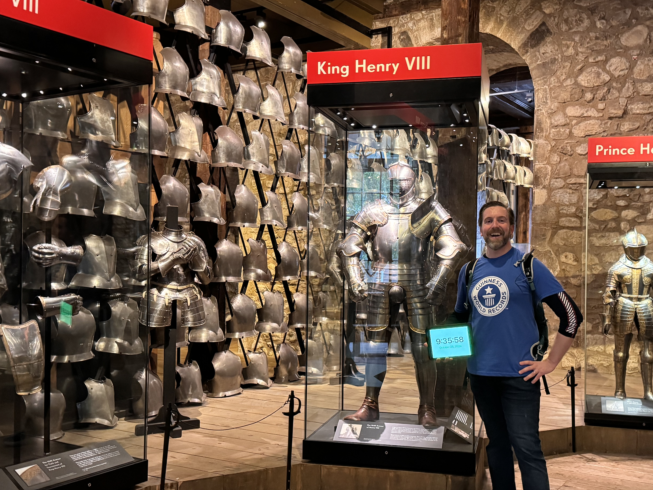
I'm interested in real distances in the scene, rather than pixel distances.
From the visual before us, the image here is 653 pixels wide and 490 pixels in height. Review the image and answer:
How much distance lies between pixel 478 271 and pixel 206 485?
181 centimetres

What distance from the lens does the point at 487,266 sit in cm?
311

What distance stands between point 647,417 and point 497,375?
2.59 meters

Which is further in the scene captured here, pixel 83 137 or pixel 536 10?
pixel 536 10

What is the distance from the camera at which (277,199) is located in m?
6.35

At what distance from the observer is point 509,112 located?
43.3 ft

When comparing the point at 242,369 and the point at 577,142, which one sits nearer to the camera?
the point at 242,369

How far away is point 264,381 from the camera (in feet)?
20.5

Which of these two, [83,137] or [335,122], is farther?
[335,122]

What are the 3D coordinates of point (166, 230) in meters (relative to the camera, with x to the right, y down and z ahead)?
(-1.06, -0.10, 4.59)

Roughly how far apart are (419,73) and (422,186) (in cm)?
63

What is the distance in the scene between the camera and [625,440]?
4.93 metres

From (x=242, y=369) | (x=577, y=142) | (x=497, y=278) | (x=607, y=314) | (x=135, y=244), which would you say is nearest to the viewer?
(x=497, y=278)

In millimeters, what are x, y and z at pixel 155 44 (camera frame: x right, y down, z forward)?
(-1376, -1615, 5611)

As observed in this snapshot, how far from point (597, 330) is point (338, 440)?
102 inches

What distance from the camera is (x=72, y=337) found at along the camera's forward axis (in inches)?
136

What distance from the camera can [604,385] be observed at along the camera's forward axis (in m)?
5.24

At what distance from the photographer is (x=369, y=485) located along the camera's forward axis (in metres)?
3.78

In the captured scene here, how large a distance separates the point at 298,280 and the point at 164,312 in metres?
2.68

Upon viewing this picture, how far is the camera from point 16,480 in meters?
2.92

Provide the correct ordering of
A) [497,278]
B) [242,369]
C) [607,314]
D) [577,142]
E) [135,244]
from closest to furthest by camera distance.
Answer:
[497,278] → [135,244] → [607,314] → [242,369] → [577,142]

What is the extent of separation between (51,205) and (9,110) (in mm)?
467

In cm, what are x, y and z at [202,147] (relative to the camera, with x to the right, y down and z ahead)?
(-102, -81, 573)
